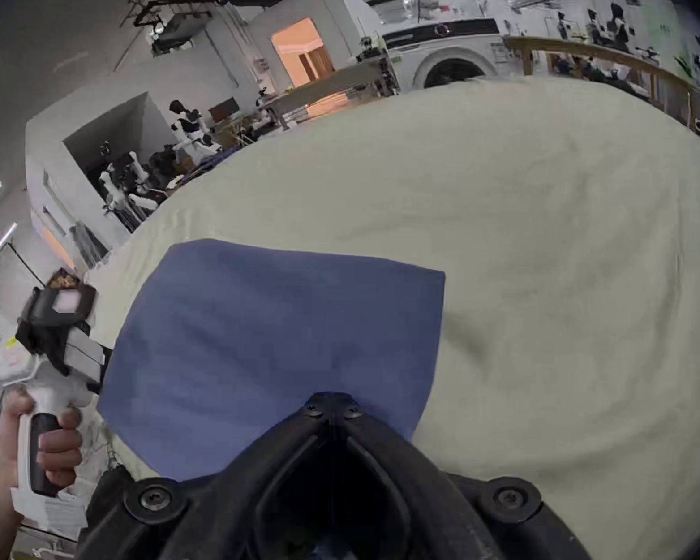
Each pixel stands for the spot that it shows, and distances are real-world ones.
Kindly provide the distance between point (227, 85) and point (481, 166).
They're about 6.731 meters apart.

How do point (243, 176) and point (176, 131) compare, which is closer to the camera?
Point (243, 176) is nearer.

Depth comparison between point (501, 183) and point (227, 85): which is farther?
That's point (227, 85).

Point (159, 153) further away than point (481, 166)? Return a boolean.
true

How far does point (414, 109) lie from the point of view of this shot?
The camera is 0.483 meters from point (414, 109).

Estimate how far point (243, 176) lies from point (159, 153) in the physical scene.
About 4.977 meters, straight-line.

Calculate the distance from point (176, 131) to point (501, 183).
Approximately 4.156 meters.

